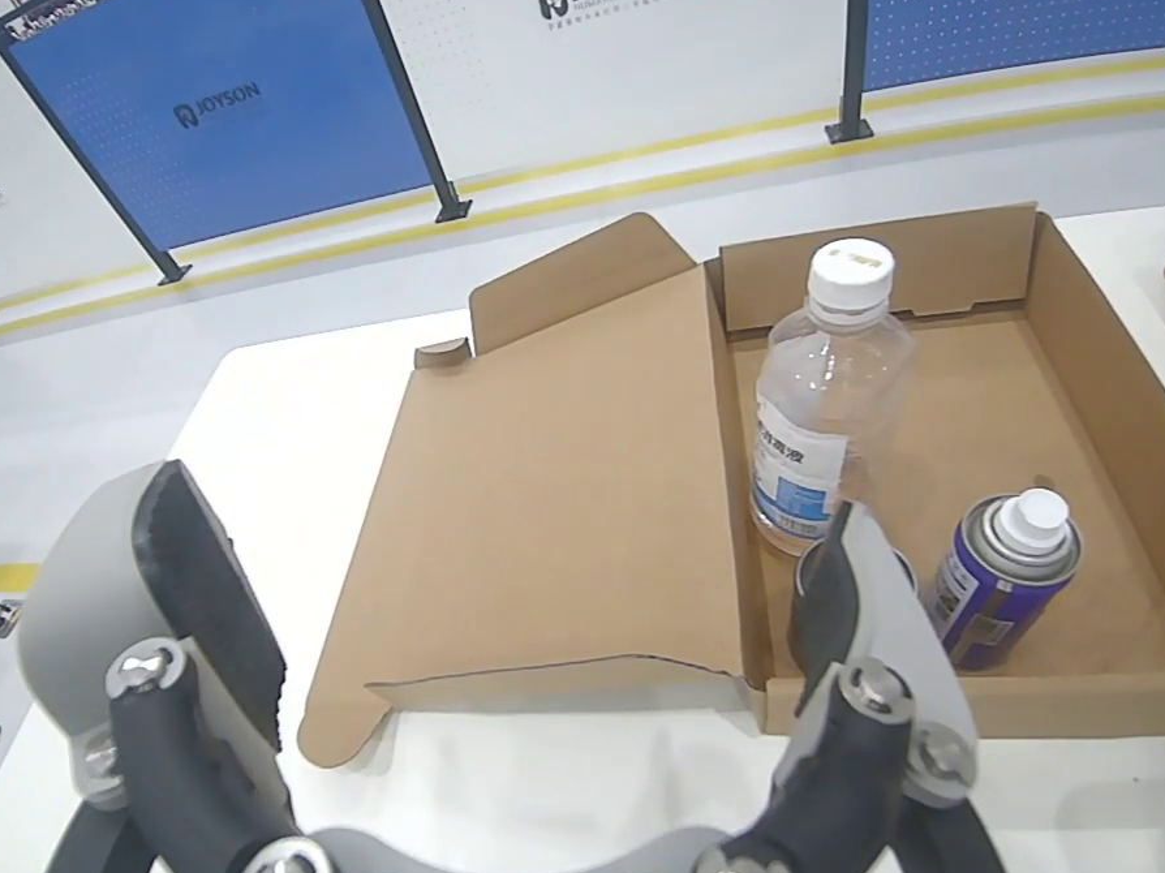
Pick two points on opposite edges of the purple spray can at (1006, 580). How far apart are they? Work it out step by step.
Physical span ~ 4.5 cm
Endpoints: (952, 534), (1042, 610)
Span in pixels = sqrt((1042 - 952)**2 + (610 - 534)**2) = 118 px
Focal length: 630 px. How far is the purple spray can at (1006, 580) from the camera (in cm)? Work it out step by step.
Depth = focal length * physical span / span in pixels = 630 * 4.5 / 118 = 24.0 cm
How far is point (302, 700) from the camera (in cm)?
39.8
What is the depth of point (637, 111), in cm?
217.4
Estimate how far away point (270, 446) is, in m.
0.567
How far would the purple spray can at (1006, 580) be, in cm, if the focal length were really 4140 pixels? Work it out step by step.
Depth = focal length * physical span / span in pixels = 4140 * 4.5 / 118 = 157.9 cm
